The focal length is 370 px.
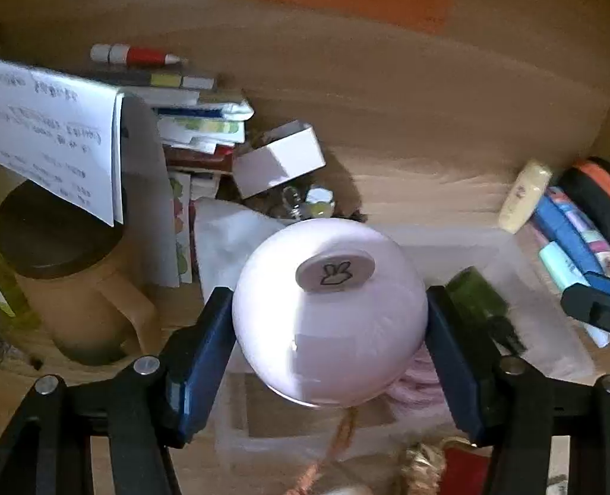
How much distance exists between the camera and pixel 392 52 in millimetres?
291

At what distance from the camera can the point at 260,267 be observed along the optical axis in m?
0.105

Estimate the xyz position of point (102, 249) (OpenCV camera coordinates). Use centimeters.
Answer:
(-10.6, 0.4, 17.0)

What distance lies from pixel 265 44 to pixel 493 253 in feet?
0.965

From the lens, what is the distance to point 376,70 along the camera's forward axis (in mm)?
302

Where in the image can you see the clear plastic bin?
[539, 292]

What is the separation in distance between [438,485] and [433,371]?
0.282 ft

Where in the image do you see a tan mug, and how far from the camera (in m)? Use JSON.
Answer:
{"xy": [74, 292], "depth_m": 0.166}

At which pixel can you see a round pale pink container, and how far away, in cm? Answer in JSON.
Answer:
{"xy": [331, 315], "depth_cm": 9.3}

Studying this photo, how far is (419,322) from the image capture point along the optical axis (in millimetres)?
100

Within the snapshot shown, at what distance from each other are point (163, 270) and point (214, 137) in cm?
12.5

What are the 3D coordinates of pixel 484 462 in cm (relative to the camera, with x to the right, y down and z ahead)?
(12.2, 15.8, 20.4)

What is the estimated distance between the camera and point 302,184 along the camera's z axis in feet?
1.042

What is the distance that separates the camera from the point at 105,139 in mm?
122

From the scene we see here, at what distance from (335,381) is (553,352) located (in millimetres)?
239

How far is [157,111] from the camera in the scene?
212mm

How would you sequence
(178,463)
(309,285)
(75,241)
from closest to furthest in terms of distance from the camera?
(309,285) → (75,241) → (178,463)

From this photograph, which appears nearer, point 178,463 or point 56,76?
point 56,76

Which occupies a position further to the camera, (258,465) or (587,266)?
(587,266)

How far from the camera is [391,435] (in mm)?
160
